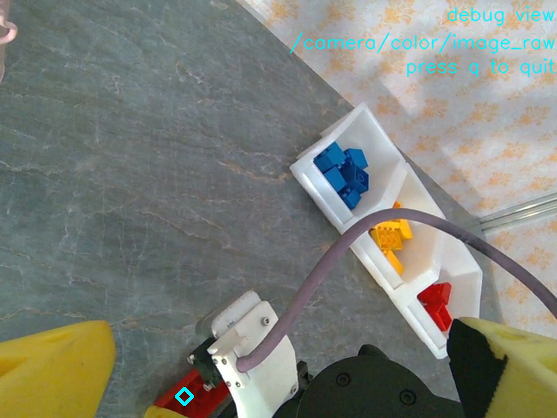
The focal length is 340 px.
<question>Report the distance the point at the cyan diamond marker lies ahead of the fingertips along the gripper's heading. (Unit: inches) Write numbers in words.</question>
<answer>Four inches.</answer>
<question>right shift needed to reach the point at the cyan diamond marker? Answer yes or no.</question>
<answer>No.</answer>
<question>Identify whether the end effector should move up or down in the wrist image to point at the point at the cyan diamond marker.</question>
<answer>Down.</answer>
